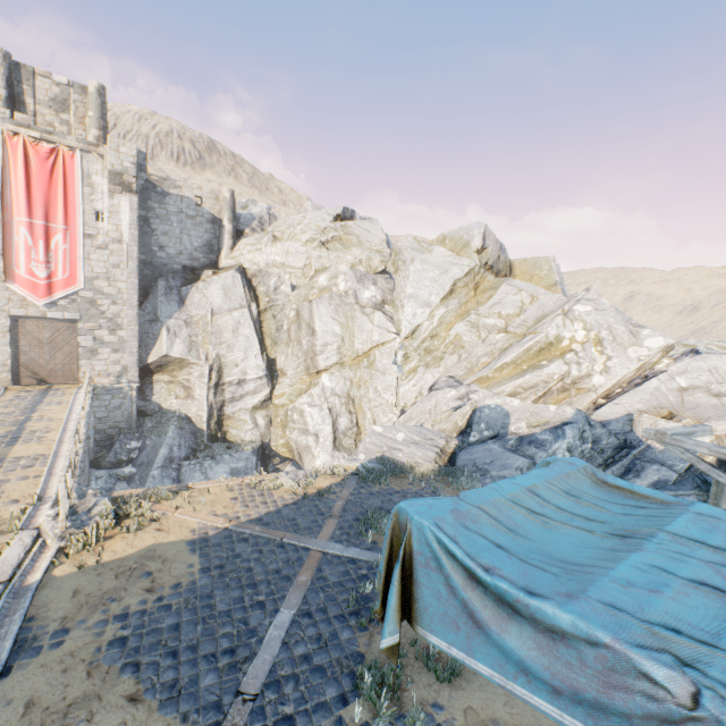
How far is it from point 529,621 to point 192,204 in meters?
31.4

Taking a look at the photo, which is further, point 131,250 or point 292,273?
point 292,273

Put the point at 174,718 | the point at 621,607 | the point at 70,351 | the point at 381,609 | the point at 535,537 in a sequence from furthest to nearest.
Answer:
1. the point at 70,351
2. the point at 174,718
3. the point at 381,609
4. the point at 535,537
5. the point at 621,607

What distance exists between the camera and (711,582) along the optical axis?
2697 millimetres

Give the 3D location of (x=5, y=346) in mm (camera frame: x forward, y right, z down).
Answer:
(20094, -19811, -910)

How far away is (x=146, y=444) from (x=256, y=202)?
71.8 ft

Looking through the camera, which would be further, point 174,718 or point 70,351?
point 70,351

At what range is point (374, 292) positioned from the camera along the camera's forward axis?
24688 millimetres

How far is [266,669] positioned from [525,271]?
28879 mm

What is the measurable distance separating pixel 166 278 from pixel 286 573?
2569 cm

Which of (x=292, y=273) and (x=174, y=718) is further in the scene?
(x=292, y=273)

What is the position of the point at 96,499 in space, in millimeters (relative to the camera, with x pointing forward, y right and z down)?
(8594, -6298, 3236)

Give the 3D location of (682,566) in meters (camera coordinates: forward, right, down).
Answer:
(2.86, 2.52, 1.61)

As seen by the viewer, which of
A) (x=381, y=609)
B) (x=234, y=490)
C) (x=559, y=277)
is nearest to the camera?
(x=381, y=609)

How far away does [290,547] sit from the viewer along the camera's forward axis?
785 cm

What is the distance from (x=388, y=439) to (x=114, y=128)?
9659cm

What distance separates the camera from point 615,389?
50.8 feet

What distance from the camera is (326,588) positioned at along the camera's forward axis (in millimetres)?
6715

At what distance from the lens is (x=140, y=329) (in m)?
25.3

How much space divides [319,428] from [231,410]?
683cm

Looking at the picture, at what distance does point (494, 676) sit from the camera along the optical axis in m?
2.70

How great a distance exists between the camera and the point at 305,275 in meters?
28.1

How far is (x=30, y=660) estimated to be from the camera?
196 inches
